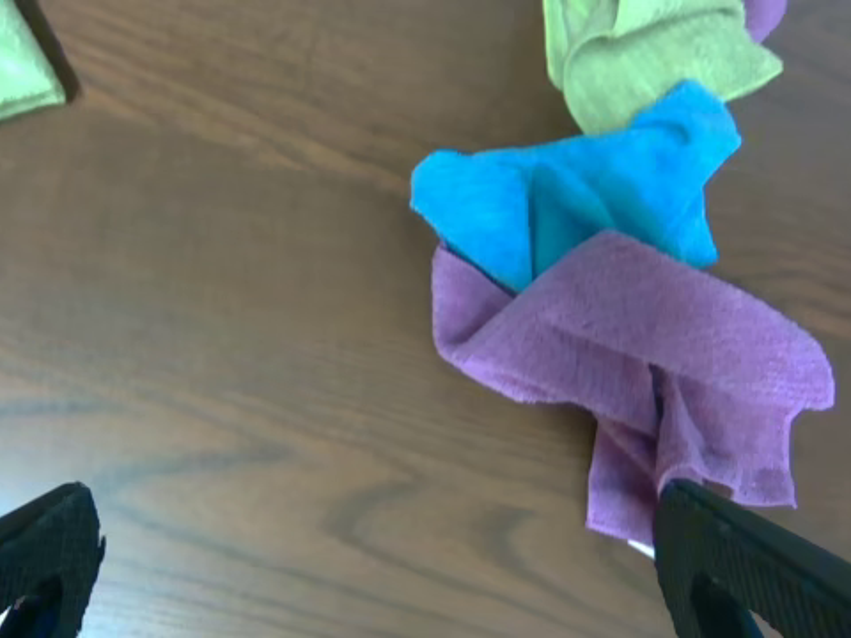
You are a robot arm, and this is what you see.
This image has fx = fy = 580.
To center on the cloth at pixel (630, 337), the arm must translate right.
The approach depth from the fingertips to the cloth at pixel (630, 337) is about 23.2 cm.
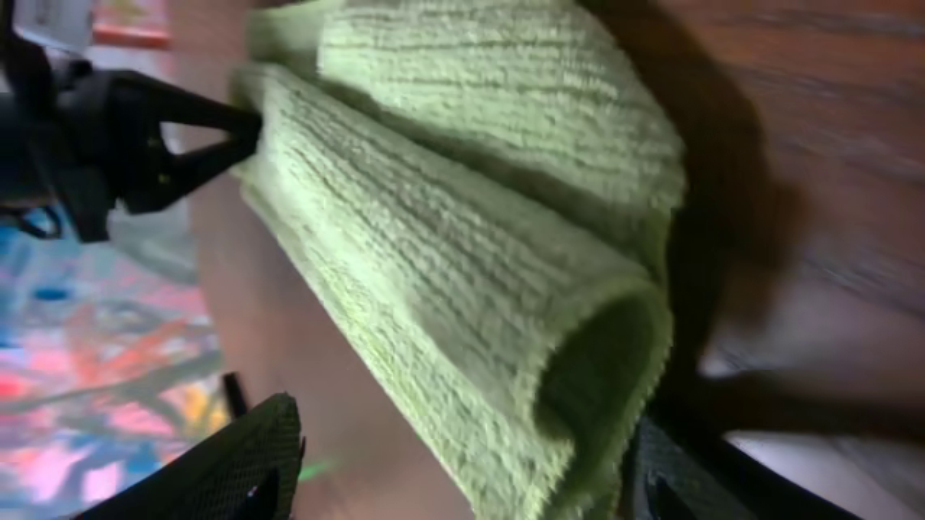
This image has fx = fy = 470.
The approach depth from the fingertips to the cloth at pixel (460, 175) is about 2.7 cm.
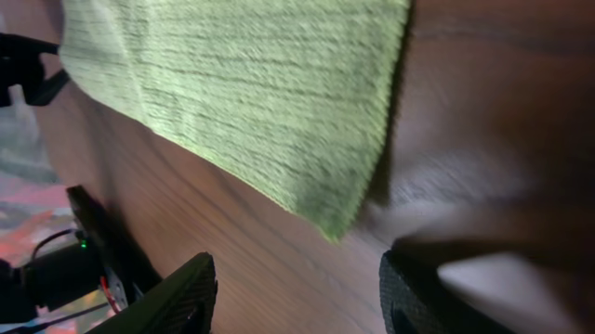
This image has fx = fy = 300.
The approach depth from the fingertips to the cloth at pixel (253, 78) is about 4.6 cm.
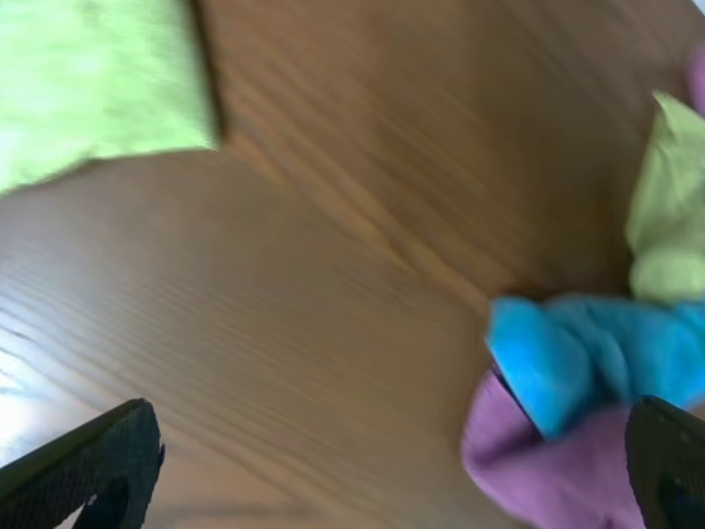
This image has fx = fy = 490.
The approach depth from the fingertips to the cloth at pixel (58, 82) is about 17.9 cm.
